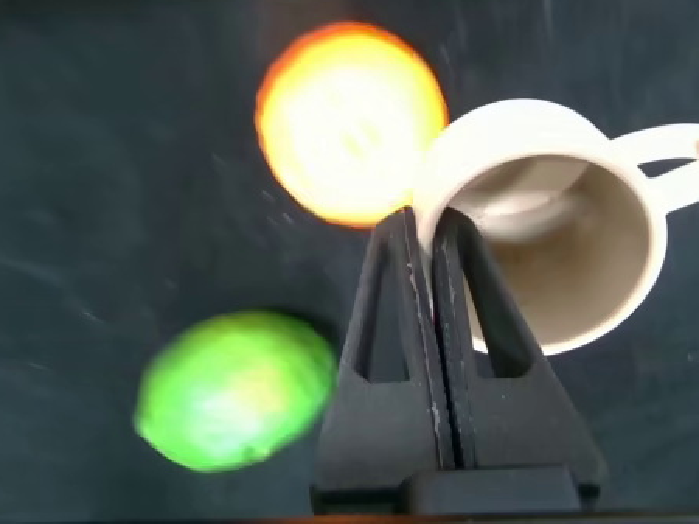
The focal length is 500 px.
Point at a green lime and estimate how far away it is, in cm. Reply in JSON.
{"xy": [235, 387], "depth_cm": 19.2}
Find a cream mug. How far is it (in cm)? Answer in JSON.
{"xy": [559, 220], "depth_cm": 13.0}
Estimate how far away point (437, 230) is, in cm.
10.1
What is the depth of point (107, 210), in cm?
22.1
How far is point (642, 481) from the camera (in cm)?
32.1
